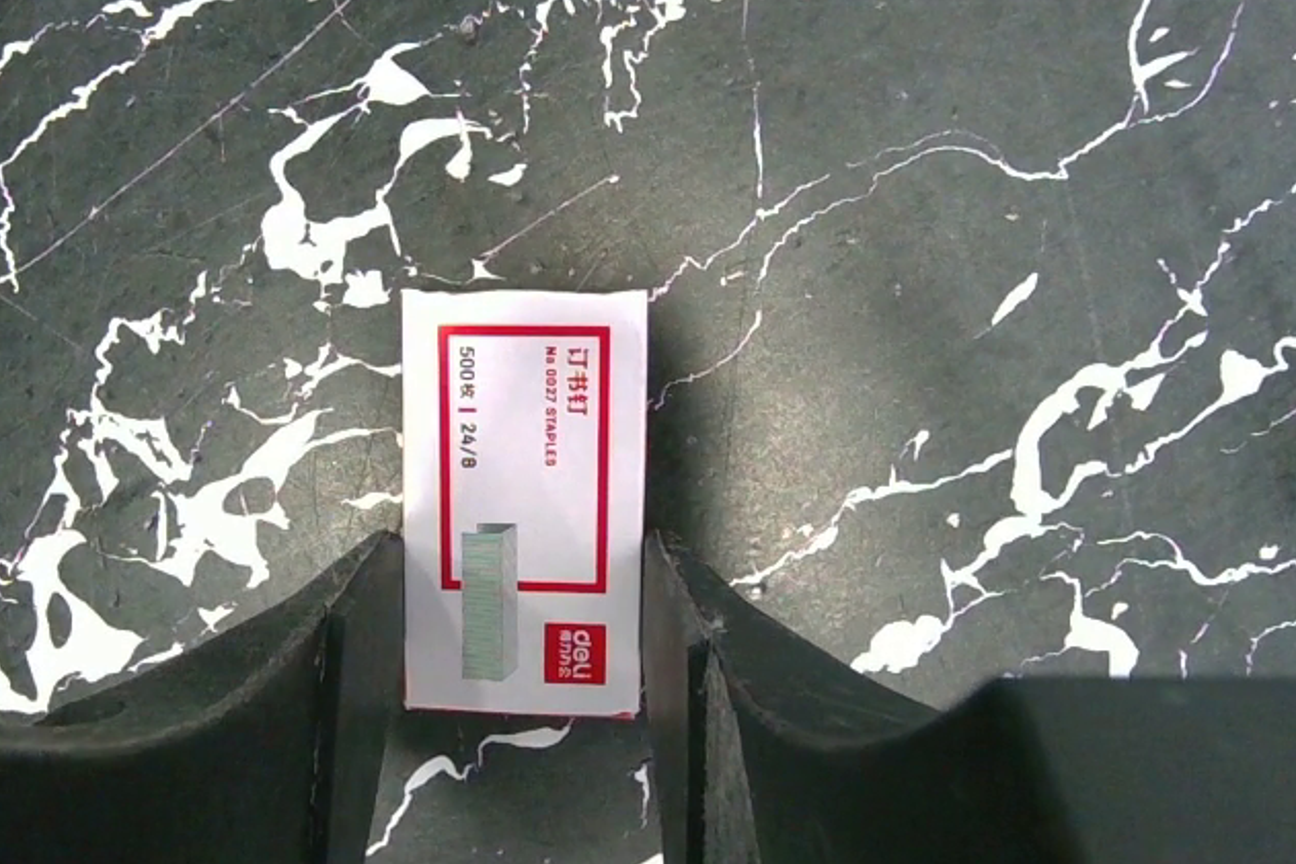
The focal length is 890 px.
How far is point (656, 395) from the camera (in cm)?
15.0
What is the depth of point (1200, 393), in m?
0.146
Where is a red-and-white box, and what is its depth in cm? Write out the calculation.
Pixel: (524, 360)
Edge pixels: (524, 292), (524, 713)
Apparent span = 713 - 292 = 421 px
Real span ~ 6.7 cm
Distance = focal length * real span / apparent span = 890 * 6.7 / 421 = 14.2 cm
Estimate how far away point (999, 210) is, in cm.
14.4
